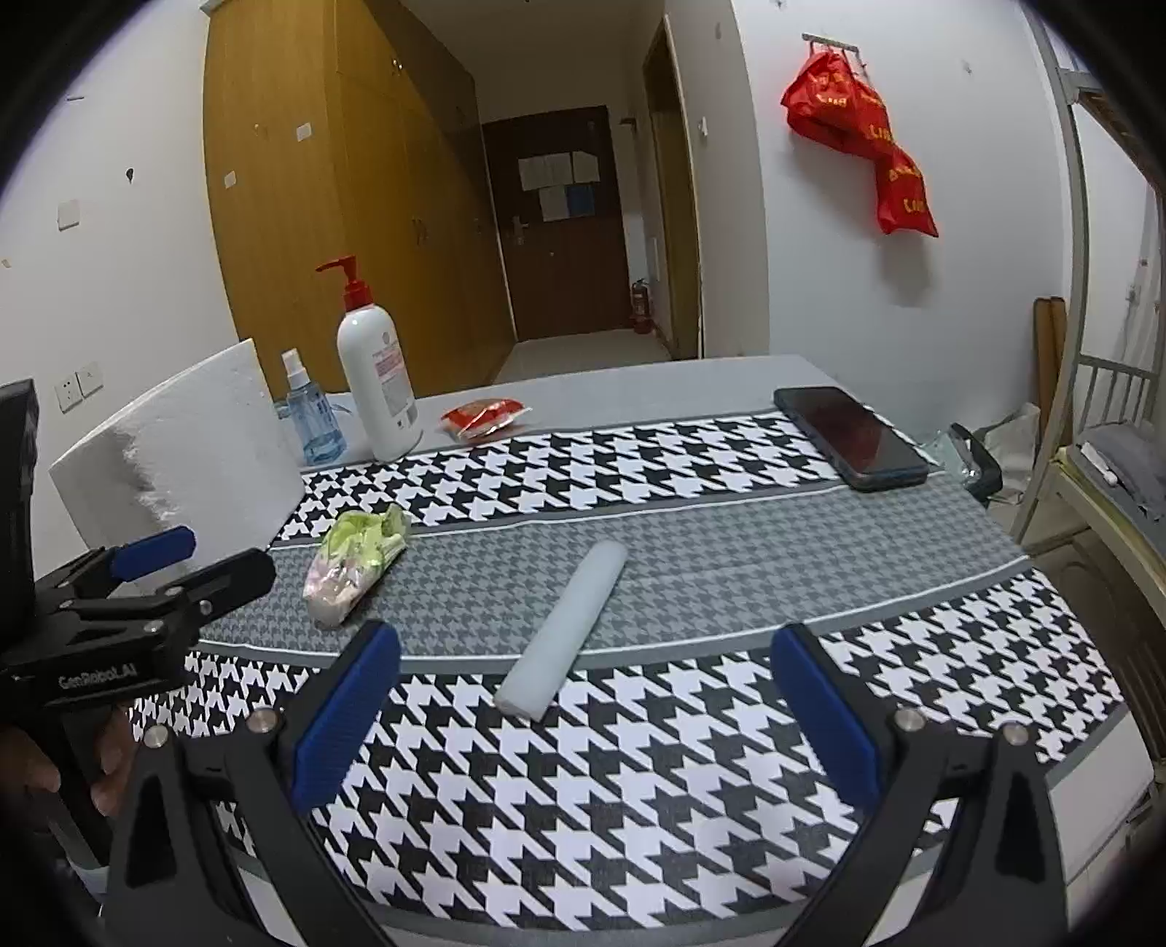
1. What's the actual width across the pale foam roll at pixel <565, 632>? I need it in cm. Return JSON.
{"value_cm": 2.1}
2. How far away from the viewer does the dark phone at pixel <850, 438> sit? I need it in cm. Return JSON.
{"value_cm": 30.6}
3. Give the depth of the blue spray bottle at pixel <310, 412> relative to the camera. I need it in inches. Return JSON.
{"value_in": 16.0}
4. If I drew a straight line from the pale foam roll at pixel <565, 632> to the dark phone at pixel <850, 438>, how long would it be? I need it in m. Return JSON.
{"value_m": 0.267}
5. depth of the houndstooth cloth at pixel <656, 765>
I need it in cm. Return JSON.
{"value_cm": 14.8}
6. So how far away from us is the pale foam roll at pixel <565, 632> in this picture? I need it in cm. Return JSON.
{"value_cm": 19.8}
